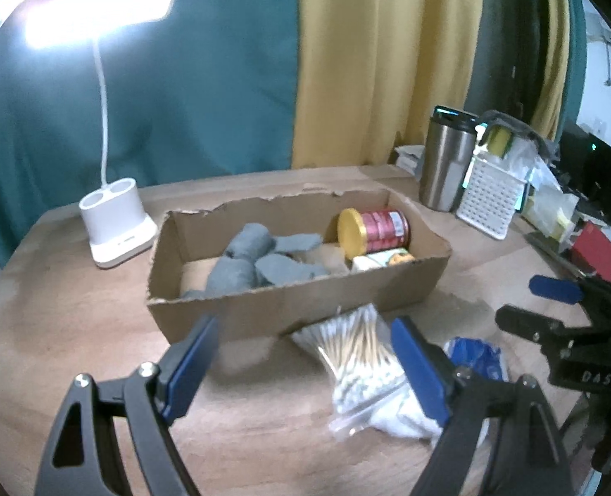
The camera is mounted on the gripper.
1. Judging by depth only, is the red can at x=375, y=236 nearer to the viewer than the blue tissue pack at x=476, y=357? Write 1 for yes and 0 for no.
0
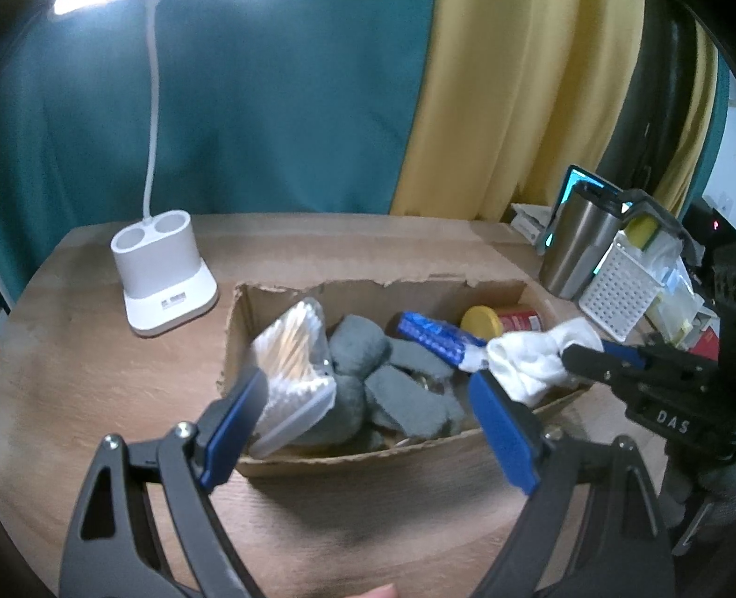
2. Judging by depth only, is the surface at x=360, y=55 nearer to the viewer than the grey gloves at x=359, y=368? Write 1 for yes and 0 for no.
0
